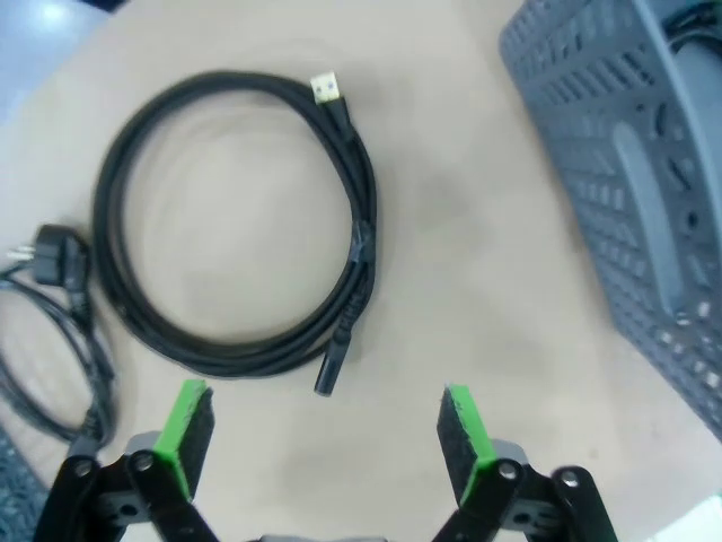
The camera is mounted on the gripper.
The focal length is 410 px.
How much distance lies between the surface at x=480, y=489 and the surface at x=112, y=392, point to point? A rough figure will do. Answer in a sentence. As the crow flies, the surface at x=480, y=489 to the surface at x=112, y=392 is 26 cm.
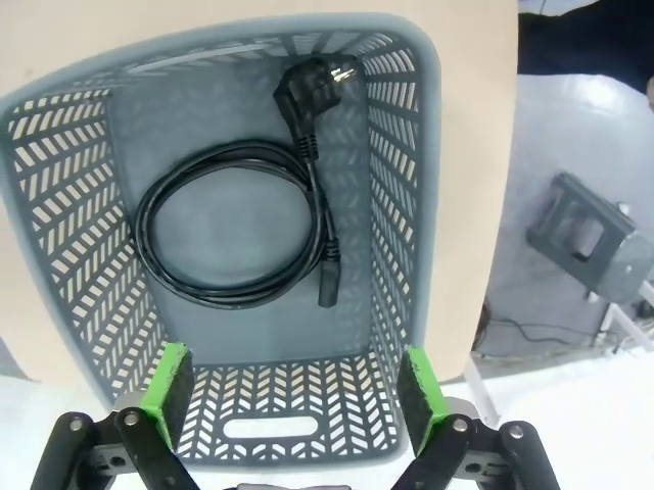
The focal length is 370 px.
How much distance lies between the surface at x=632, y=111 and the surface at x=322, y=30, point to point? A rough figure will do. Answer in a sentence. As the crow flies, the surface at x=632, y=111 to the surface at x=322, y=30 is 163 cm.
